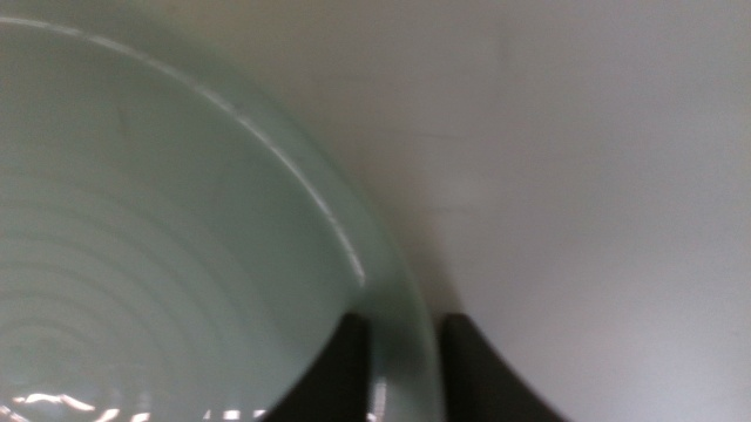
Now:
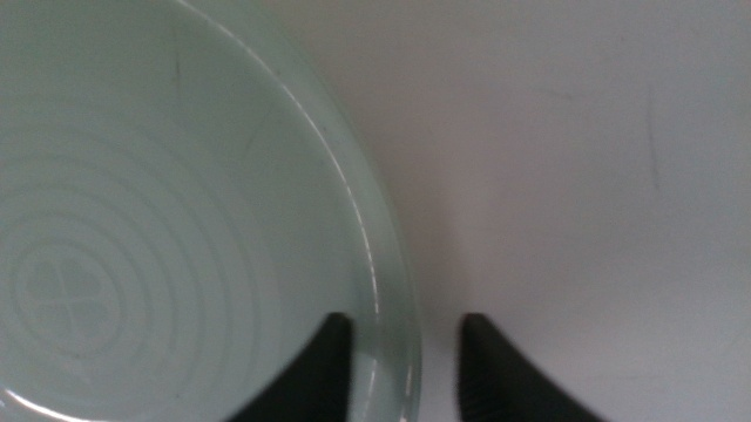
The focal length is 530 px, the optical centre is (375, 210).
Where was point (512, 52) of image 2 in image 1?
out of view
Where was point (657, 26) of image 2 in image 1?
out of view
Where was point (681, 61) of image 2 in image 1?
out of view
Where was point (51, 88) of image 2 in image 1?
out of view
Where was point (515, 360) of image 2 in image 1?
on the gripper
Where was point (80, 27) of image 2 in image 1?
out of view
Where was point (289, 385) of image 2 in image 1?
on the gripper
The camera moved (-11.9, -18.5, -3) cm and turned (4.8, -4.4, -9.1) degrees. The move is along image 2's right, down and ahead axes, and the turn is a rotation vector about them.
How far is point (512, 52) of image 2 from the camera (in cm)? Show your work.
Same point in image 1: out of view, so can't triangulate
Depth ≈ 11.6 cm
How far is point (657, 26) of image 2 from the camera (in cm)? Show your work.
Same point in image 1: out of view, so can't triangulate
Depth ≈ 11.0 cm
